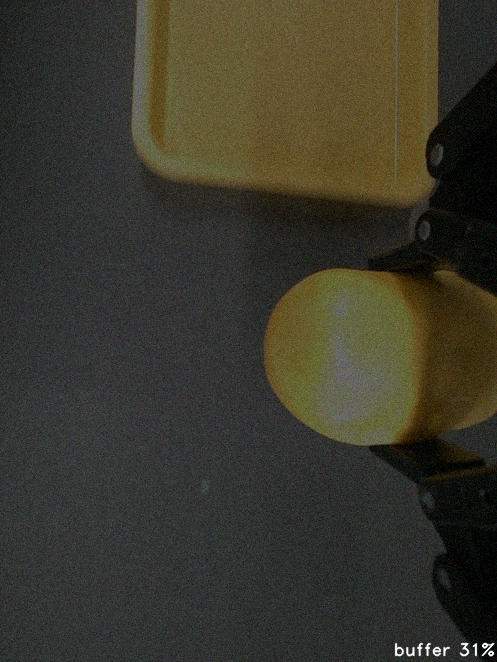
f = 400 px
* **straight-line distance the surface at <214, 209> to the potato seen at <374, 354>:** 247 millimetres
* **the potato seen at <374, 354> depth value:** 133 millimetres
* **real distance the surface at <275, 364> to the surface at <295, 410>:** 19 millimetres
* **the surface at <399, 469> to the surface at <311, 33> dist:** 395 millimetres
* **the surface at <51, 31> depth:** 321 millimetres
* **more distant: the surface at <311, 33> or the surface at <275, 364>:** the surface at <311, 33>
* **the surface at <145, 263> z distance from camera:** 328 millimetres
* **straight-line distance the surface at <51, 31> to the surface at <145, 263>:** 201 millimetres
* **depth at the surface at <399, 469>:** 133 millimetres
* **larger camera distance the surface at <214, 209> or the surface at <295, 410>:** the surface at <214, 209>
